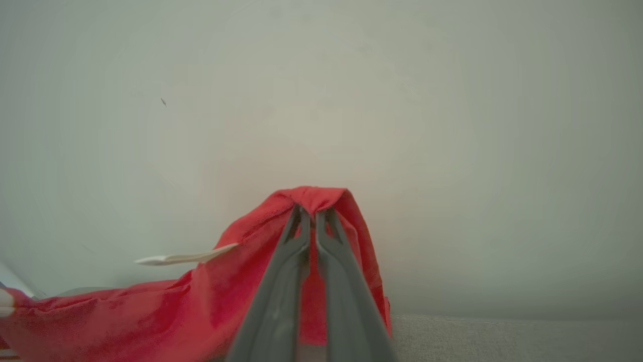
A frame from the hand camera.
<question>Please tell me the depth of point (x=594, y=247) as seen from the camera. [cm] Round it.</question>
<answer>23 cm.</answer>
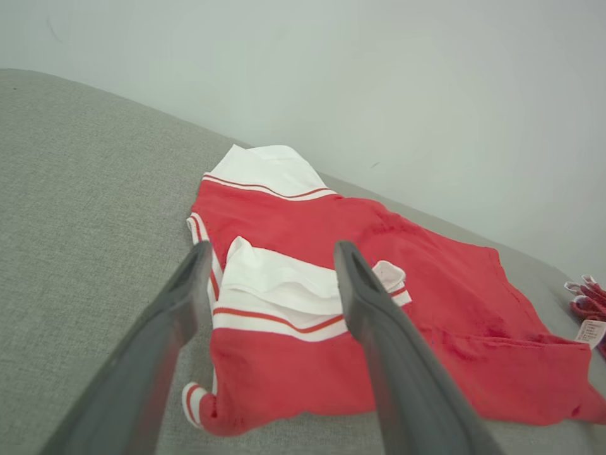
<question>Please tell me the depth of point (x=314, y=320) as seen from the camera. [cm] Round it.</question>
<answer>19 cm.</answer>
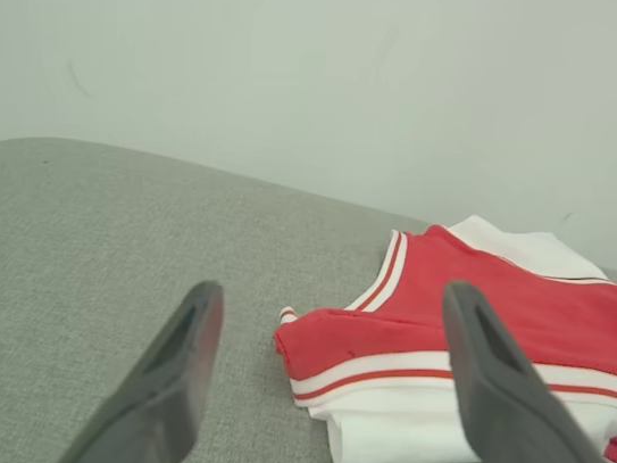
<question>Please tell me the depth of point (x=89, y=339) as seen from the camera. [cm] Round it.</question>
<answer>27 cm.</answer>
